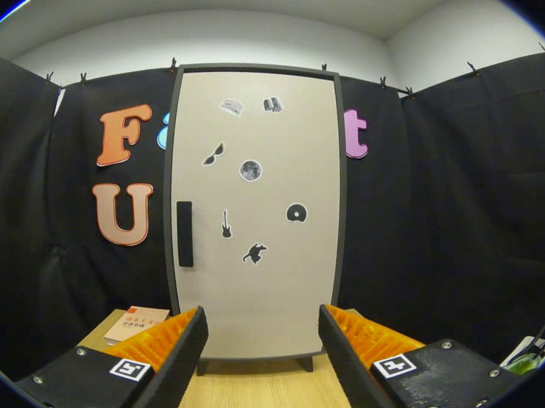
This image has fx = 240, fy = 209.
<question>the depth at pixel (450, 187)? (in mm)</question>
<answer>The depth of pixel (450, 187) is 905 mm.</answer>
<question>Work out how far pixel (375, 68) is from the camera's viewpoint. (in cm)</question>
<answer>Pixel (375, 68) has a depth from the camera of 122.2 cm.</answer>
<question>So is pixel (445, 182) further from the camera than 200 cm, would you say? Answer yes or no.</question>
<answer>no</answer>
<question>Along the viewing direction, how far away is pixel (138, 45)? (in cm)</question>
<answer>From where the picture was taken, pixel (138, 45) is about 96.3 cm away.</answer>
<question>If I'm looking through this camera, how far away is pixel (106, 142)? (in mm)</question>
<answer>From the lens, pixel (106, 142) is about 883 mm away.</answer>
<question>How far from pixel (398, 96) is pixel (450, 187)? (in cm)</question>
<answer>Pixel (450, 187) and pixel (398, 96) are 69.5 cm apart.</answer>
